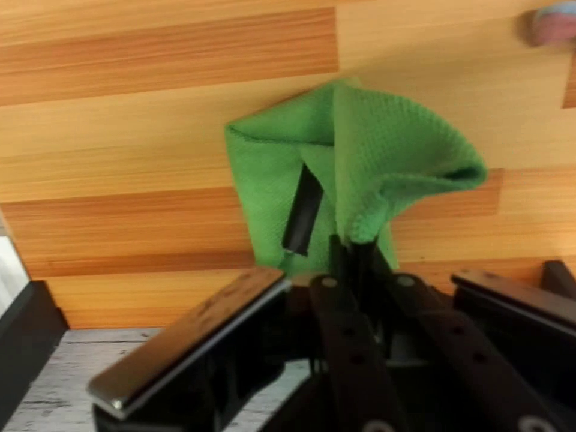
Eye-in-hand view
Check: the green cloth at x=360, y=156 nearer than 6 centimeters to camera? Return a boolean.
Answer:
False
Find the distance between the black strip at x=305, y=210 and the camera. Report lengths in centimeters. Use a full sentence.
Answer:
The black strip at x=305, y=210 is at a depth of 23.7 centimeters.
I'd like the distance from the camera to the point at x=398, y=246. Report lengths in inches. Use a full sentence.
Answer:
In camera coordinates, the point at x=398, y=246 has a depth of 10.7 inches.
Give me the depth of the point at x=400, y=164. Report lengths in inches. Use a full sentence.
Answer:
The point at x=400, y=164 is at a depth of 6.1 inches.
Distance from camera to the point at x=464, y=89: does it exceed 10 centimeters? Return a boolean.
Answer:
True
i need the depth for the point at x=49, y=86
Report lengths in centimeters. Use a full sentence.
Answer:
The point at x=49, y=86 appears at a camera distance of 24.6 centimeters.
